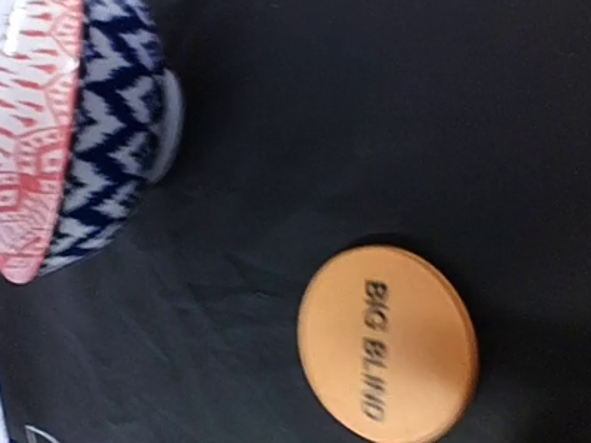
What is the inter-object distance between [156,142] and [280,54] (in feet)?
0.153

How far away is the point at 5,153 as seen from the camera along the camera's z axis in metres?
0.197

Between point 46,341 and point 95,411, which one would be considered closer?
point 95,411

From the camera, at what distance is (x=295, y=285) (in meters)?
0.137

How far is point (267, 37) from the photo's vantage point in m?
0.145

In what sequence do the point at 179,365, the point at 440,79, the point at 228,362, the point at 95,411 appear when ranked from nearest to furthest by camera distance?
the point at 440,79 < the point at 228,362 < the point at 179,365 < the point at 95,411

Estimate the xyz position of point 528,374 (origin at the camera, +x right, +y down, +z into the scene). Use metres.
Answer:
(0.046, 0.031, 0.091)

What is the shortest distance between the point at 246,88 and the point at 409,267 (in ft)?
0.254

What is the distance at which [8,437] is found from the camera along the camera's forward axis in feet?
1.194

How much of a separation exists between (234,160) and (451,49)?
0.076 m

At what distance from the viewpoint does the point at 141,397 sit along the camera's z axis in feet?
0.667

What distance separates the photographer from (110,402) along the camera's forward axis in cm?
22.7

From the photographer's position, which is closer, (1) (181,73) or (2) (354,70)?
(2) (354,70)

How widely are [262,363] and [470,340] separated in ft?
0.226

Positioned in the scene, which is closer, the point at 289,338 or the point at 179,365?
the point at 289,338

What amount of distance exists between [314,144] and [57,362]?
0.779 feet

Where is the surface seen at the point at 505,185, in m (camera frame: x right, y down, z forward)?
(0.042, -0.007, 0.095)

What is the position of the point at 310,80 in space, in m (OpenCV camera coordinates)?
(0.004, -0.038, 0.133)

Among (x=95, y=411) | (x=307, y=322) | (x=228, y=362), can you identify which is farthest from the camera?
(x=95, y=411)

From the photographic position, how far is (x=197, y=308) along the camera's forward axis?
0.557 ft

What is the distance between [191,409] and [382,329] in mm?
96

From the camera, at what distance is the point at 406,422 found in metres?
0.110

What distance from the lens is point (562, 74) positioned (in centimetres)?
8.6
